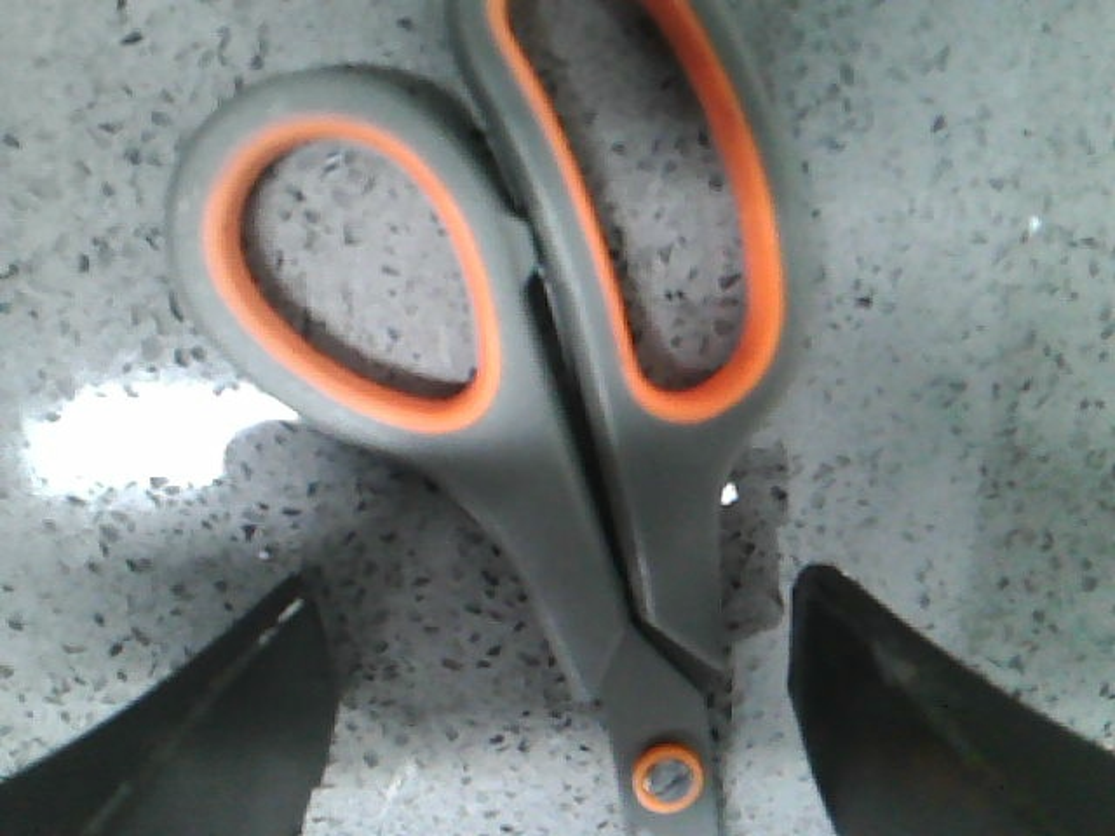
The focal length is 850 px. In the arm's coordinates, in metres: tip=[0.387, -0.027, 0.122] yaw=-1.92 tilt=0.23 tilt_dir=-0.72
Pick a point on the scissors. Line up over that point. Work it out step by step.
Scissors: pixel (601, 514)
Spot straight below the gripper: (567, 624)
Error right in the image ≈ 0.005 m
Error up in the image ≈ 0.015 m
Image right, in the arm's axes = (cos(yaw), sin(yaw)) = (cos(-1.92), sin(-1.92)) = (-0.342, -0.940)
Image up, in the arm's axes = (-sin(yaw), cos(yaw)) = (0.940, -0.342)
Move = error right × image right + error up × image up = 0.005 × (-0.342, -0.940) + 0.015 × (0.940, -0.342) = (0.012, -0.010) m
Target = tip + move = (0.387, -0.027) + (0.012, -0.010) = (0.399, -0.037) m
Distance to move = √(0.012² + (-0.010)²) = 0.016 m
Already lined up (within 0.02 m)? 0.016 < 0.02, so yes
